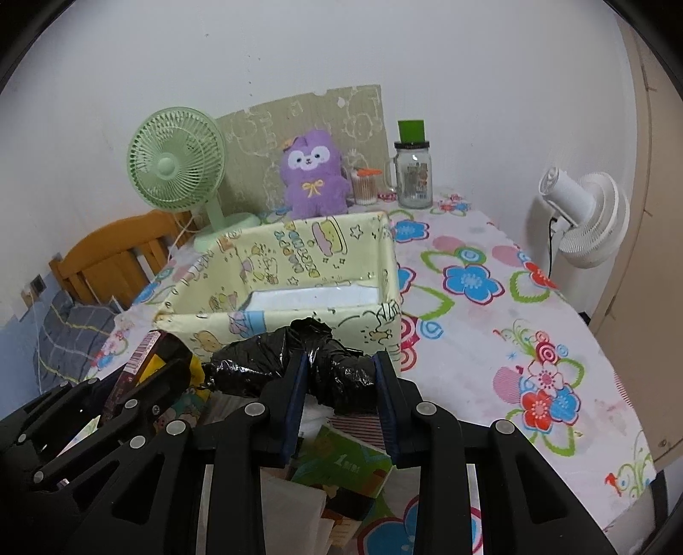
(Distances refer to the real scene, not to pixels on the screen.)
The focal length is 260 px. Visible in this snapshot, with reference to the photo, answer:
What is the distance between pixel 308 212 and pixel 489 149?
50.3cm

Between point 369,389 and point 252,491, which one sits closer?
point 252,491

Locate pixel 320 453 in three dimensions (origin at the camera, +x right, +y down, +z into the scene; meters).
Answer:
(-0.012, 0.098, 0.138)

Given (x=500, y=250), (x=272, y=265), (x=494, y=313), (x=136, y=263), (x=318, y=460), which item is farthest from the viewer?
(x=136, y=263)

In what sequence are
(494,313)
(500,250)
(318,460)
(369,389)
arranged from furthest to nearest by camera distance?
1. (500,250)
2. (494,313)
3. (318,460)
4. (369,389)

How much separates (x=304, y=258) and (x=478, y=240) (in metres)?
0.28

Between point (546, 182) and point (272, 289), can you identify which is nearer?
point (272, 289)

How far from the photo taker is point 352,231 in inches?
10.65

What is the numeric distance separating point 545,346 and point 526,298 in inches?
2.99

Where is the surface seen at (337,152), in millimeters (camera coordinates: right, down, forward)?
(-6, -301, 509)

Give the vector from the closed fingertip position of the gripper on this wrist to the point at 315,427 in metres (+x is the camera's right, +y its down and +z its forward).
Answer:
(-0.019, 0.063, 0.048)

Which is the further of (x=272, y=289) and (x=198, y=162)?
(x=198, y=162)

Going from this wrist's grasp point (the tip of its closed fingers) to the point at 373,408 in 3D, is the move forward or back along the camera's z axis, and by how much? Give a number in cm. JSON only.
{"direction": "back", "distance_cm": 2.3}

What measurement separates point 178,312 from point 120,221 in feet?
2.38

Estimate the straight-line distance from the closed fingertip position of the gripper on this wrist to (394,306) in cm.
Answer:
4.5

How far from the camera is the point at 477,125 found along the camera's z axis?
1.635ft

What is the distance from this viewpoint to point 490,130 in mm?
500

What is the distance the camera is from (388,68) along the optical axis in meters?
0.43

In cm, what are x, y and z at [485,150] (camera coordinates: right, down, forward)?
(37.9, -36.9, 53.7)

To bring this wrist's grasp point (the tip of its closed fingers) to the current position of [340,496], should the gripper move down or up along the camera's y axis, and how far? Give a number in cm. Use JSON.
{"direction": "down", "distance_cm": 8.1}

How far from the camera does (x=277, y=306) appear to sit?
0.31m

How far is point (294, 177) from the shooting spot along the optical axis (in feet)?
1.64

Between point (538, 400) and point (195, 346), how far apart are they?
0.28 m

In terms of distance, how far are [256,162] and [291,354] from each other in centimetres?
60.1

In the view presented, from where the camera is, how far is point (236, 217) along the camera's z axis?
0.59 meters

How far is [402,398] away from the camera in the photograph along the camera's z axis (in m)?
0.08

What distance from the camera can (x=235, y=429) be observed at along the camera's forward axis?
6.4cm
